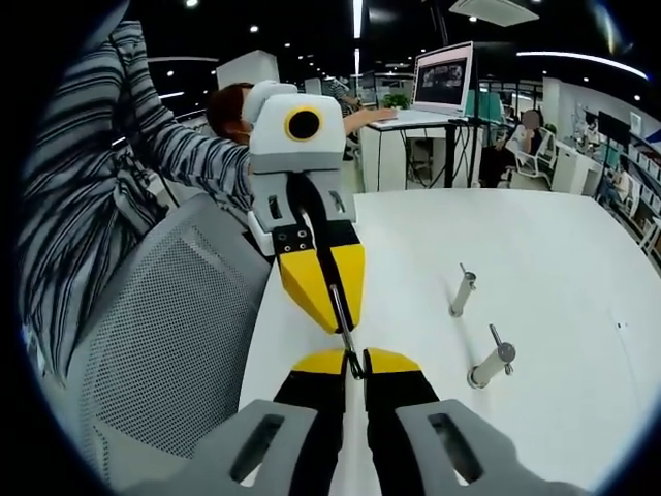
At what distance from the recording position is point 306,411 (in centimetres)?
5.3

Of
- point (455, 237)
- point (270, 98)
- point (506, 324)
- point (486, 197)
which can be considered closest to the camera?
point (270, 98)

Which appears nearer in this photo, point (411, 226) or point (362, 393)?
point (362, 393)

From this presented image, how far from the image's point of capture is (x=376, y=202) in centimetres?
47.1

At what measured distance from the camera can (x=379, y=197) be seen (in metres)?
0.486

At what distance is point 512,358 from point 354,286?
0.479 feet

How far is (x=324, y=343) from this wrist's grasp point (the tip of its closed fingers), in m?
0.115

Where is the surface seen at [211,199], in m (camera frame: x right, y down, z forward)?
(-0.208, -0.084, 0.291)

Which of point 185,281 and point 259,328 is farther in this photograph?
point 259,328

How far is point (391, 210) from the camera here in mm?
436

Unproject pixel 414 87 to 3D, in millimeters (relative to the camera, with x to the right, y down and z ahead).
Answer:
(265, -622, 615)

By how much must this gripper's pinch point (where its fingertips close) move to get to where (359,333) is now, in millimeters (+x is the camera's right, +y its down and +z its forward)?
(14, 29, 111)

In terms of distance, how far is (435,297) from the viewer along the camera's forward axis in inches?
10.25

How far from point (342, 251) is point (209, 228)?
0.784ft

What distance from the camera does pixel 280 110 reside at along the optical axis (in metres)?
0.123

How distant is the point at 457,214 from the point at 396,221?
13.5 centimetres

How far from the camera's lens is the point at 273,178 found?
6.19 inches

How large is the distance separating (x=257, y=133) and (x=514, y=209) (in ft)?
1.791

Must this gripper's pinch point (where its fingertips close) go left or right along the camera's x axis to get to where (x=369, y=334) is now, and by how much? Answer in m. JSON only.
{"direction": "right", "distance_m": 0.025}

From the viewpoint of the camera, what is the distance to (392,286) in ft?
0.931

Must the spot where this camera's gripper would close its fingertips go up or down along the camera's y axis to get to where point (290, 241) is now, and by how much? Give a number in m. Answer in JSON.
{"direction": "up", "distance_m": 0.069}

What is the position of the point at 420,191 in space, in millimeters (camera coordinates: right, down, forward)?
(186, -148, 491)

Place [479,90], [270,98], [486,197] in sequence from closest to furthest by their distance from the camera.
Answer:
1. [270,98]
2. [486,197]
3. [479,90]

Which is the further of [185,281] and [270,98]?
[185,281]

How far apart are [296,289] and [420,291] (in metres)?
0.203

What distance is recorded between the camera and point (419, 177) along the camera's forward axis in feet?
7.880

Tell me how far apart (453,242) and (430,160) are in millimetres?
2384
